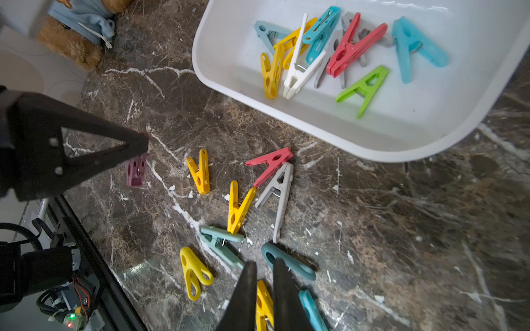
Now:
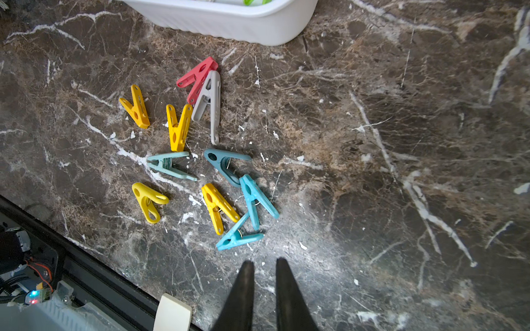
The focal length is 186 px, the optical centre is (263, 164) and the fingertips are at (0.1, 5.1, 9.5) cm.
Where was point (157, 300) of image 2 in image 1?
out of view
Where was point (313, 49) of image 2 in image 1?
[416, 173]
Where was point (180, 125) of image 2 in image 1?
[242, 207]
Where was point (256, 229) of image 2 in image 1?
out of view
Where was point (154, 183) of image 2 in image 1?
[202, 253]
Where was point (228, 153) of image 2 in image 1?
[288, 258]
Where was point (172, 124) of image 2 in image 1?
[233, 202]
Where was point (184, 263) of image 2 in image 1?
out of view
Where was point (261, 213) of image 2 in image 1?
out of view
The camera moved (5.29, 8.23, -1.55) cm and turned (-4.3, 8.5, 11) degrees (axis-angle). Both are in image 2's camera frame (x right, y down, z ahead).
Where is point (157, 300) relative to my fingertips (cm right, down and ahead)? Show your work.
Match in image 1: out of view, so can't triangulate
Estimated depth ≈ 25.5 cm
Right of the camera ≈ -14.7 cm
Down from the camera ≈ 17.4 cm
Offset = (right, down, depth) - fingertips = (-14.7, 17.4, 25.5) - (0.1, 5.1, 9.5) = (-14.8, 12.3, 16.0) cm
If I closed now, would that point be between the fingertips? no
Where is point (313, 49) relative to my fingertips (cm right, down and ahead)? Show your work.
Match in image 1: (416, 173)
Lens distortion: small, but non-square pixels can throw off triangulation
Estimated depth ≈ 19.1 cm
Right of the camera ≈ 5.1 cm
Down from the camera ≈ -11.0 cm
Offset = (right, down, depth) - fingertips = (5.1, -11.0, 19.1) - (0.1, 5.1, 9.5) = (5.0, -16.1, 9.6) cm
If I closed now, would that point be between the fingertips? no
